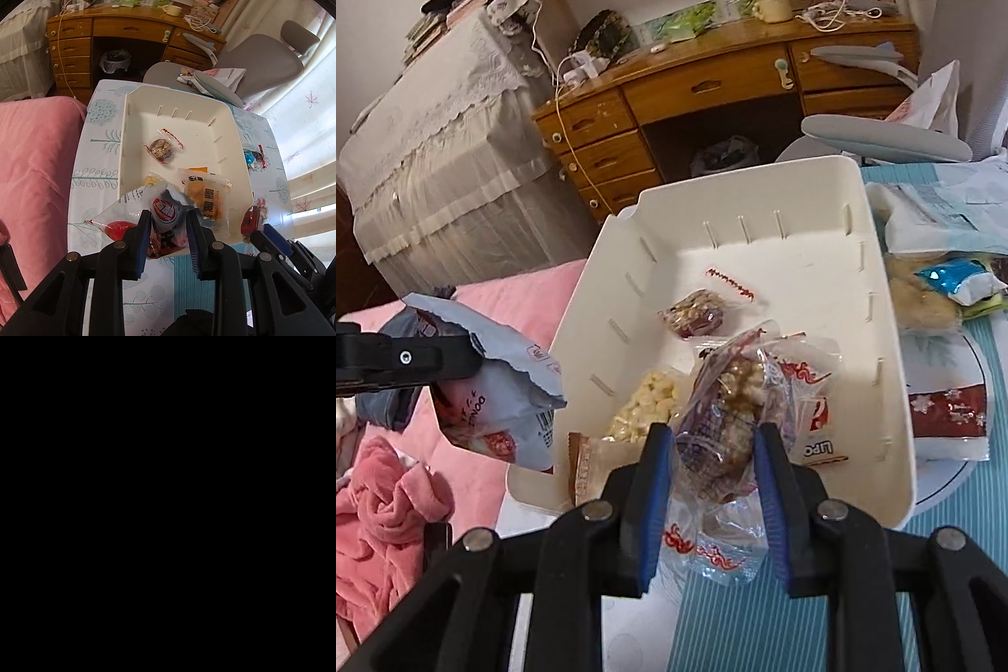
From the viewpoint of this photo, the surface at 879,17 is 694 mm away.
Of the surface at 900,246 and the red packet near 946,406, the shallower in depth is the red packet near 946,406.
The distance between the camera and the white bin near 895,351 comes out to 189 mm.
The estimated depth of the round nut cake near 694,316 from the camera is 348 mm.
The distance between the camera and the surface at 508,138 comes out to 1200 mm.
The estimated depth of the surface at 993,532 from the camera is 171 mm.
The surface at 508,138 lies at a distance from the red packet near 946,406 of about 1451 mm.
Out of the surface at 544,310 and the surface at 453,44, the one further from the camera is the surface at 453,44.
